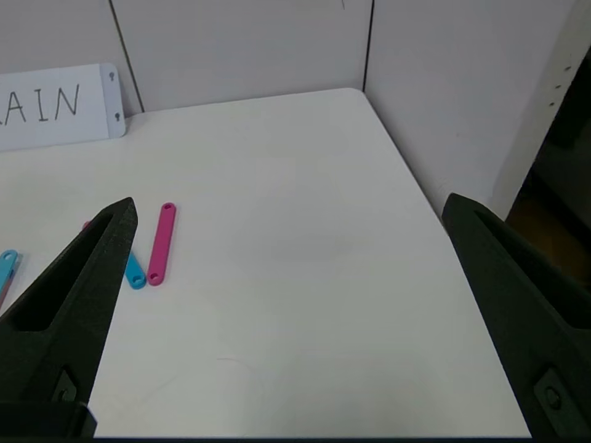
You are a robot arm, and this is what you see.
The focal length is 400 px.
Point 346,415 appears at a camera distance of 33 cm.
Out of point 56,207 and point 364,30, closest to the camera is point 56,207.
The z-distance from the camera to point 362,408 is 33 cm.
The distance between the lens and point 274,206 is 51 cm.
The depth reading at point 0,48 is 57 cm.
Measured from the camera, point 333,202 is 52 cm away.
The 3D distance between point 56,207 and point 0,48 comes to 28 cm.
